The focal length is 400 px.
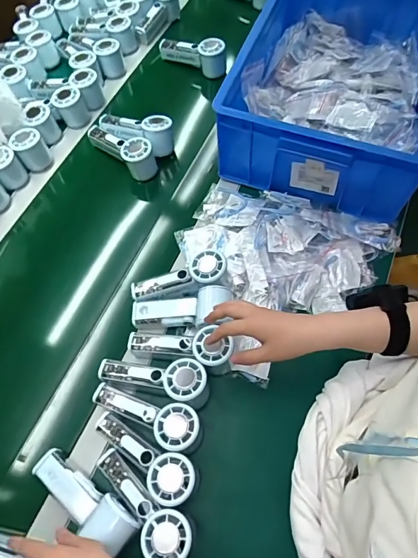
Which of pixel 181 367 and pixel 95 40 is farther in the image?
pixel 95 40

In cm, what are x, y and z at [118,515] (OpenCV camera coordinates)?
(-10.7, 27.9, 48.1)

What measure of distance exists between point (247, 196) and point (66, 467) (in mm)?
518

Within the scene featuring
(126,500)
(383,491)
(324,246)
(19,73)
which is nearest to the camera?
(383,491)

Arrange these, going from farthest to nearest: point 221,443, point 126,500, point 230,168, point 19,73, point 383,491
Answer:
1. point 19,73
2. point 230,168
3. point 221,443
4. point 126,500
5. point 383,491

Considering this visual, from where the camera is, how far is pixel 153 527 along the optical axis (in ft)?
1.536

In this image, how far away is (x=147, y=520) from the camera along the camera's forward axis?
0.474m

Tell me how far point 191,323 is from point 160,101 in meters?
0.657

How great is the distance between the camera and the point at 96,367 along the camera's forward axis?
60.5 centimetres

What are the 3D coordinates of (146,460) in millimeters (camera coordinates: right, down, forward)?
(-78, 229, 511)

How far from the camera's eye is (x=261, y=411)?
578mm

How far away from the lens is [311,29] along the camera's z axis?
0.837m

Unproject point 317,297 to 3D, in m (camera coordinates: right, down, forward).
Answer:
(0.170, 0.028, 0.630)

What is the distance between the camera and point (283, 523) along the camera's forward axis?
523 millimetres

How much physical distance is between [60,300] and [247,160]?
62.5 cm

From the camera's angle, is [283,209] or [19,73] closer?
[283,209]

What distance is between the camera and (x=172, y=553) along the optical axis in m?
0.453

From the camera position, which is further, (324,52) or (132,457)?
(324,52)

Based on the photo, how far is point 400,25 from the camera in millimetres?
800

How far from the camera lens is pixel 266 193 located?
727 mm

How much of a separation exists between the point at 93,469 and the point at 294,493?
0.850 feet

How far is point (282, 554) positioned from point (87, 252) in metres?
0.798

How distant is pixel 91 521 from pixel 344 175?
23.61 inches
